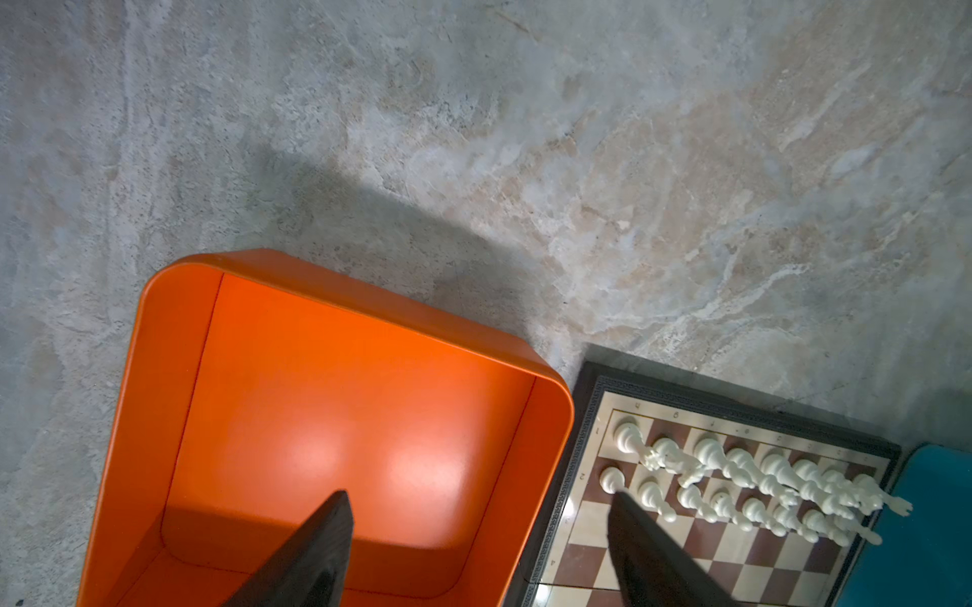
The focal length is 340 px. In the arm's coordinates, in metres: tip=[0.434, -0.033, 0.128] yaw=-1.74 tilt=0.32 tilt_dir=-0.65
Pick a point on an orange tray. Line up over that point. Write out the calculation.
Orange tray: at (315, 393)
Going straight down, the gripper lands at: (446, 365)
Offset right in the picture ≈ -0.075 m
Offset up in the picture ≈ -0.012 m
Picture right, in the arm's axes = (cos(yaw), sin(yaw)) = (cos(-1.74), sin(-1.74)) = (-0.168, -0.986)
Picture up, in the arm's axes = (-sin(yaw), cos(yaw)) = (0.986, -0.168)
Move = offset right × picture right + offset up × picture up = -0.075 × (-0.168, -0.986) + (-0.012) × (0.986, -0.168) = (0.001, 0.076) m
New position = tip + move = (0.434, -0.033) + (0.001, 0.076) = (0.435, 0.043) m
Distance to move = √(0.001² + 0.076²) = 0.076 m
Lined up already (within 0.02 m)? 0.076 ≥ 0.02, so no
